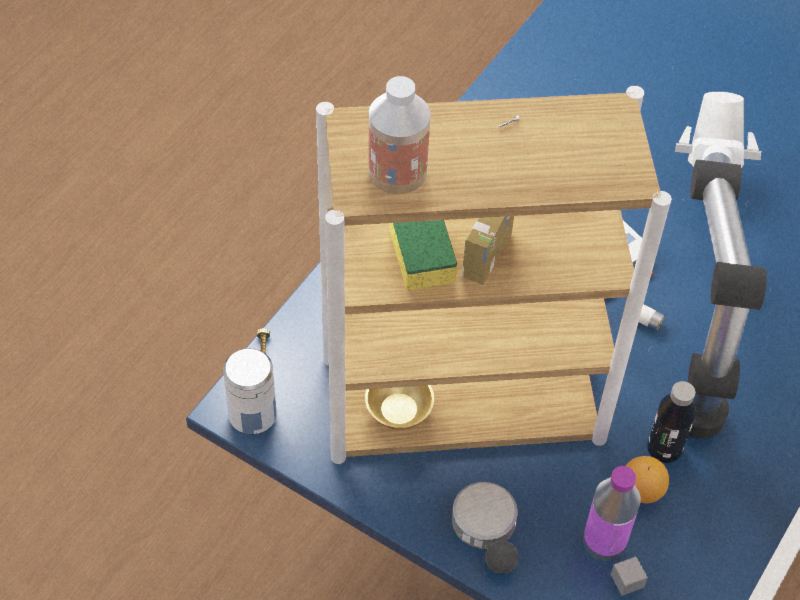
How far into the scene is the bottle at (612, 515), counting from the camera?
1.88 m.
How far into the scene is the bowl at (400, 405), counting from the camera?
2.09 m.
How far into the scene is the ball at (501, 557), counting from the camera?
1.94 m.
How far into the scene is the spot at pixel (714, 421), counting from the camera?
2.07 m.
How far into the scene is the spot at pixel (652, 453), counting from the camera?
2.07 m.
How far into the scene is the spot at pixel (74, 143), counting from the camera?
3.24 m.
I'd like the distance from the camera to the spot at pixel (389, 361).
1.93 m.
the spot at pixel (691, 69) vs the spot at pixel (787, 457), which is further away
The spot at pixel (691, 69).
